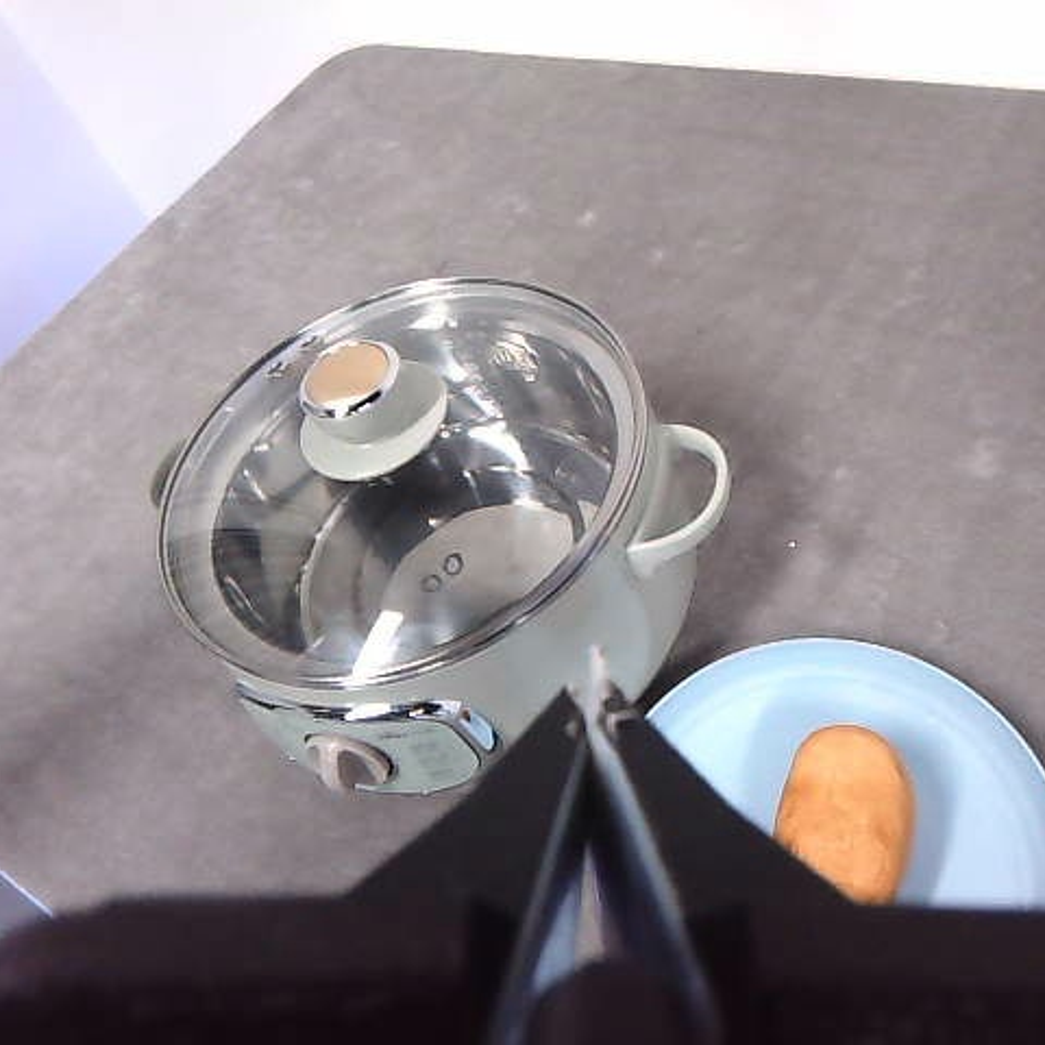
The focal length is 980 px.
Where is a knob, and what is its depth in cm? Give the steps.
Location: (349, 763)
Endpoints: (316, 763), (390, 763)
Size in pixels = 390 - 316 = 74 px
Physical size: about 3.1 cm
Distance = focal length * physical size / size in pixels = 980 * 3.1 / 74 = 41.1 cm
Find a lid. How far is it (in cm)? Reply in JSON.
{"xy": [447, 527], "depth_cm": 59.4}
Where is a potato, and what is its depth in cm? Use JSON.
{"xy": [847, 793], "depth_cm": 39.9}
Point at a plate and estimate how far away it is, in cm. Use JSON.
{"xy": [993, 843], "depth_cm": 42.3}
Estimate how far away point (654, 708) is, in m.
0.481
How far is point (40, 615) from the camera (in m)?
0.656
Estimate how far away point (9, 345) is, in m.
1.455
